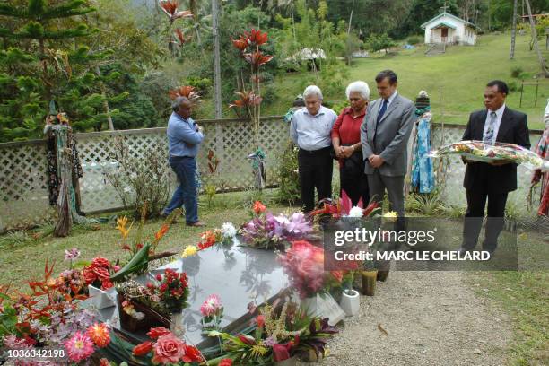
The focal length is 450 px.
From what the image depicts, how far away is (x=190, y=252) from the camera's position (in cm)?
325

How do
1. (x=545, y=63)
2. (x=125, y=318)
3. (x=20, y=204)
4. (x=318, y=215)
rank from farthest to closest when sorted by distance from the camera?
(x=545, y=63), (x=20, y=204), (x=318, y=215), (x=125, y=318)

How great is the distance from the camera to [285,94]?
23.5m

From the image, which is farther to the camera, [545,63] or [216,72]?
[545,63]

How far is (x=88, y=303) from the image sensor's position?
257cm

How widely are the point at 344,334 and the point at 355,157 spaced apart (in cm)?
192

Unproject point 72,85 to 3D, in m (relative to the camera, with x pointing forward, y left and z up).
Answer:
(7.03, 3.13, 1.51)

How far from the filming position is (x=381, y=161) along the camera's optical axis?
4078 millimetres

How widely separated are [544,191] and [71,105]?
24.4 ft

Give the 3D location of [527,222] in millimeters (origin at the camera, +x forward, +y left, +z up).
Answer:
(5367, -2984, -472)

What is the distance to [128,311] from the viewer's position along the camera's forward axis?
231 centimetres

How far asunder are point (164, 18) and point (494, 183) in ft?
78.7

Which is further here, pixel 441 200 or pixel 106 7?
pixel 106 7

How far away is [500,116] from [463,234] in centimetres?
125

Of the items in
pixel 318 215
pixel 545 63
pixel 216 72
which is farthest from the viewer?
pixel 545 63

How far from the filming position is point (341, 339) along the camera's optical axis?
3049mm

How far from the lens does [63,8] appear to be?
6.38 m

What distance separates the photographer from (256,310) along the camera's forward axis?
2539 millimetres

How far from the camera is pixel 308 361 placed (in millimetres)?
2678

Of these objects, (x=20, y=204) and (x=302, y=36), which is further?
(x=302, y=36)

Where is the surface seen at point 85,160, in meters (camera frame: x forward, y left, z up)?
(6.20, 2.58, 0.31)

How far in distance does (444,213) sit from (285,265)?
159 inches

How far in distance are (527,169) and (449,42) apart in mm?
39498
